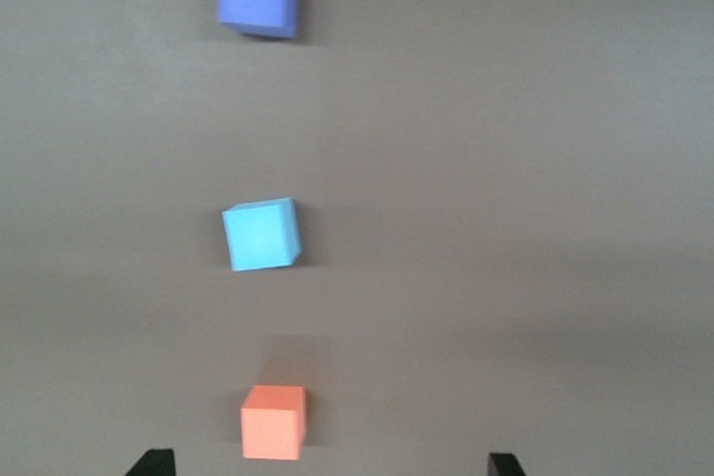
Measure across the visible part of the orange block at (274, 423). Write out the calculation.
Physical size: about 8.2 cm
Edges: (274, 386), (274, 458)
Apparent size = 458 - 386 = 72 px
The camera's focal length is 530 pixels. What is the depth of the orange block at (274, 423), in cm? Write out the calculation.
Distance = focal length * physical size / apparent size = 530 * 8.2 / 72 = 60.4 cm
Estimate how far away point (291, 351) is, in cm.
62.5
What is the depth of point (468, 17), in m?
0.527
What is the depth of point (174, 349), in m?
0.627
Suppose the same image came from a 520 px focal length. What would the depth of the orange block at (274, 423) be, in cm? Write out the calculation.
Distance = focal length * physical size / apparent size = 520 * 8.2 / 72 = 59.2 cm
